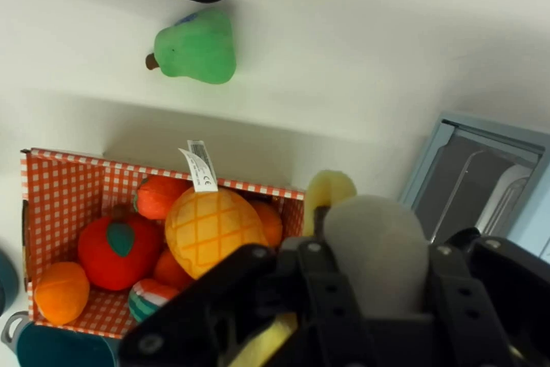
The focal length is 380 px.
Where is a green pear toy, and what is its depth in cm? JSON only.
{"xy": [201, 46], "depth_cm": 33.6}
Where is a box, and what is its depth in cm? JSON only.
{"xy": [65, 188], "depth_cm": 38.3}
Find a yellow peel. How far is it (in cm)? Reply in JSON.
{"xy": [334, 184], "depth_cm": 17.8}
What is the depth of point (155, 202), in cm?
38.3
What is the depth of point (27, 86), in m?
0.419
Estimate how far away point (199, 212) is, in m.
0.307
